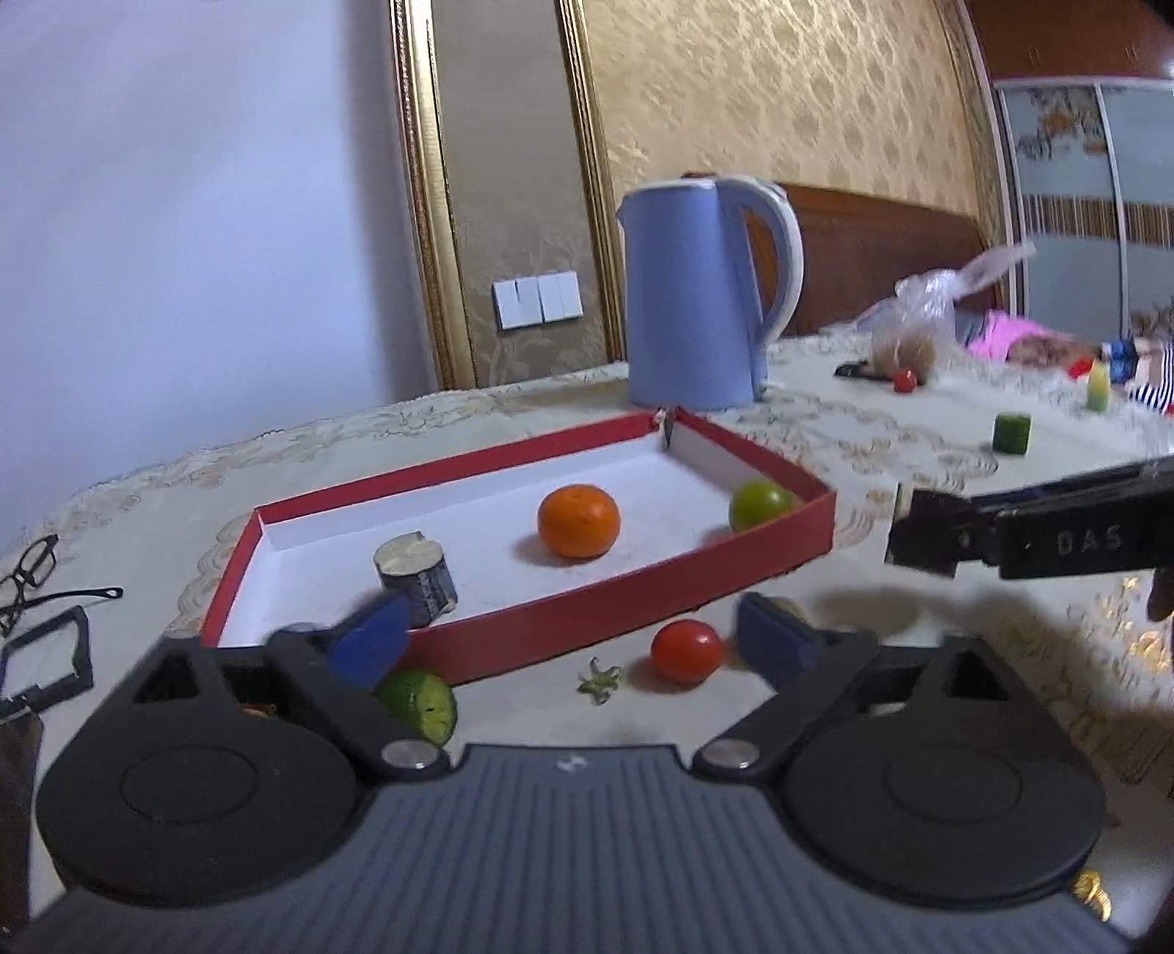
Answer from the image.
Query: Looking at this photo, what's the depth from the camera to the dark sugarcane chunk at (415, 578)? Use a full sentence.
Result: The dark sugarcane chunk at (415, 578) lies at roughly 24.1 centimetres from the camera.
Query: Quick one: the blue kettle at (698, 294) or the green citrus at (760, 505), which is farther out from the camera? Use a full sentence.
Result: Of the green citrus at (760, 505) and the blue kettle at (698, 294), the one farther from the camera is the blue kettle.
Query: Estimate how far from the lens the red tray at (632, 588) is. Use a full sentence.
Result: The depth of the red tray at (632, 588) is 21.9 centimetres.
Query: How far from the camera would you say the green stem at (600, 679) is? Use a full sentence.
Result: The z-distance from the camera to the green stem at (600, 679) is 20.2 centimetres.
